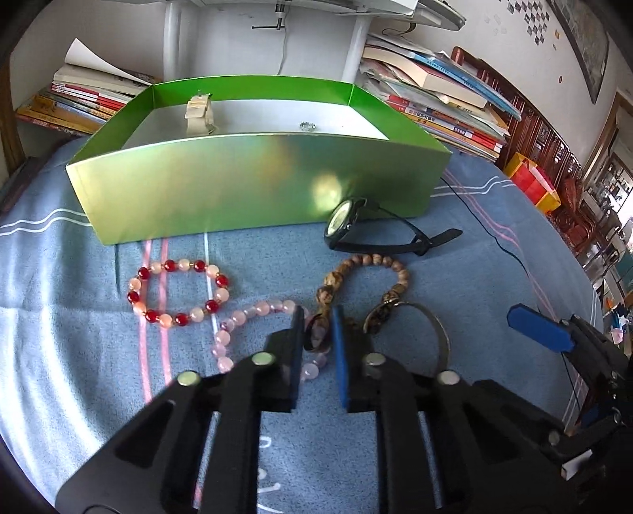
Please estimate how far pixel x=488, y=283 lies from the blue striped cloth seen at x=495, y=253. Report lengths in mm. Number only. Answer: 55
Depth of the blue striped cloth seen at x=495, y=253 from the viewer (mm)? Number only. Answer: 212
Using depth, how far is pixel x=152, y=172 from the green box seen at x=245, y=186 (mm)? Number only. Answer: 58
Please report the distance between the lens and the green box seen at x=245, y=186. Report lengths in mm. Number only. Answer: 139
Pixel x=237, y=352 or pixel x=425, y=276, farther from camera? Answer: pixel x=425, y=276
between pixel x=152, y=172 and pixel x=416, y=173 which is further from camera Answer: pixel x=416, y=173
From the camera, how far is pixel x=451, y=127 (mm)? Number only. Answer: 361
